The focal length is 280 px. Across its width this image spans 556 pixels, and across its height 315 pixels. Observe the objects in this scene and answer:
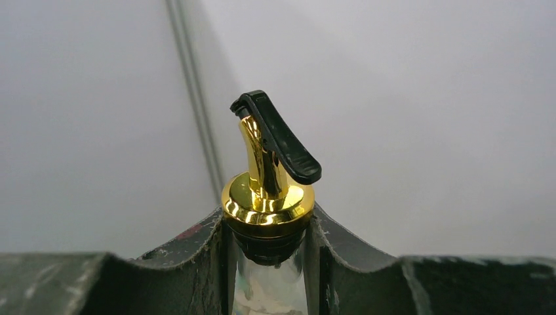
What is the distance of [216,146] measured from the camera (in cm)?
74.9

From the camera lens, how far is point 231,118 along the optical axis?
2.206 ft

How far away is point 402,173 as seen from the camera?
46.6cm

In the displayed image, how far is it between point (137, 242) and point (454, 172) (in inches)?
26.15

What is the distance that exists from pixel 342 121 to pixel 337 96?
44 millimetres

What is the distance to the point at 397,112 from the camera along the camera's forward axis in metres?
0.436

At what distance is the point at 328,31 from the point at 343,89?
3.80 inches

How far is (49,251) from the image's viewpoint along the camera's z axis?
531 millimetres

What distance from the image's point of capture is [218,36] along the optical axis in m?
0.601

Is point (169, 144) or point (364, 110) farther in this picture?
point (169, 144)

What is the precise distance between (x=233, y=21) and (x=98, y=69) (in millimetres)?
276

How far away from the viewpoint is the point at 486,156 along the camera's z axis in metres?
0.383

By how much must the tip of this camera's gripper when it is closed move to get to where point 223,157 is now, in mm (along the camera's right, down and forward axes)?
(-141, -25, 607)

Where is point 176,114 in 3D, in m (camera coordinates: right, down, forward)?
(-0.245, -0.107, 0.678)

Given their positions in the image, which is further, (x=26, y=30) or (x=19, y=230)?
(x=19, y=230)

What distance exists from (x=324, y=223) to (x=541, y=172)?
0.403m

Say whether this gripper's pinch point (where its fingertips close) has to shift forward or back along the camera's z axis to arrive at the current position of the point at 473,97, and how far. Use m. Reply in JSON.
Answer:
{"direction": "forward", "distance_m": 0.220}

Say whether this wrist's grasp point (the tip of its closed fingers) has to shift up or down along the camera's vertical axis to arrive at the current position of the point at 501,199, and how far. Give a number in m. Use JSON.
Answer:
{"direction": "down", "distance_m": 0.036}

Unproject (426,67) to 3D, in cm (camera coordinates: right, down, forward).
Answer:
(20.6, -12.7, 39.1)

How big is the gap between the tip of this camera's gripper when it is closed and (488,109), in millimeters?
361

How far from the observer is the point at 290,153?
0.271ft

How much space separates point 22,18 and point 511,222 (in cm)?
80.1

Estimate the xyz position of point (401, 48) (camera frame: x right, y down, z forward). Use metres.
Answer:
(0.176, -0.157, 0.401)

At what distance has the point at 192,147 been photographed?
0.730 meters

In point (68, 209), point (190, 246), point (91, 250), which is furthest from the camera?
point (91, 250)

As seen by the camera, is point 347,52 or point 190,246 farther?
point 347,52

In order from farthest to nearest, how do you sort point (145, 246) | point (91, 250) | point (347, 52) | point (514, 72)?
1. point (145, 246)
2. point (91, 250)
3. point (347, 52)
4. point (514, 72)
